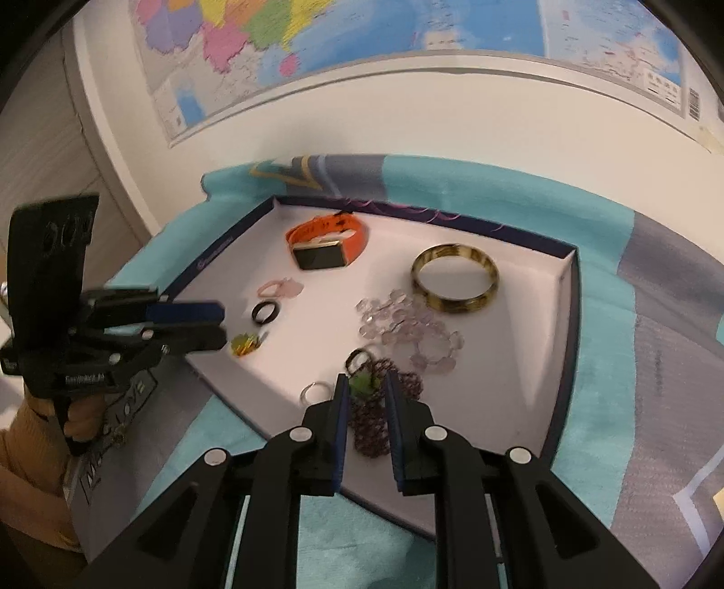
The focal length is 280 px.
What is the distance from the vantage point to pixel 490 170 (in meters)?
0.21

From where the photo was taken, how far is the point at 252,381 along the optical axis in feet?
0.54

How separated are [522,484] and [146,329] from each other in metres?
0.18

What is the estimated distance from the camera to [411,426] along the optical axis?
8.4cm

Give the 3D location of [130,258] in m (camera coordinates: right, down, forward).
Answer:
(-1.147, -0.276, 0.990)

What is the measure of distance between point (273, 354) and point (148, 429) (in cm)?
12.6

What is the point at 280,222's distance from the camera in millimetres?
279

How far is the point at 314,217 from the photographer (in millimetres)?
244

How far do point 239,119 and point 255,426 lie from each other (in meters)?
0.44

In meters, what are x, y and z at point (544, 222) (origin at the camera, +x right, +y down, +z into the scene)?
(0.159, -0.081, 0.198)

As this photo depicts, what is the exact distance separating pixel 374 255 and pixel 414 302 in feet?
0.20

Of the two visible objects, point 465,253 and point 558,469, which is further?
point 465,253

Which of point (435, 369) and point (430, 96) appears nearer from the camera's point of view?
point (435, 369)

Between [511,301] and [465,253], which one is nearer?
[511,301]

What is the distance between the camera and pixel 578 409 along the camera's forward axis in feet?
0.36

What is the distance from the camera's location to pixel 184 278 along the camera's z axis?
0.22 m

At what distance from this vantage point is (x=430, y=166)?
0.24 m
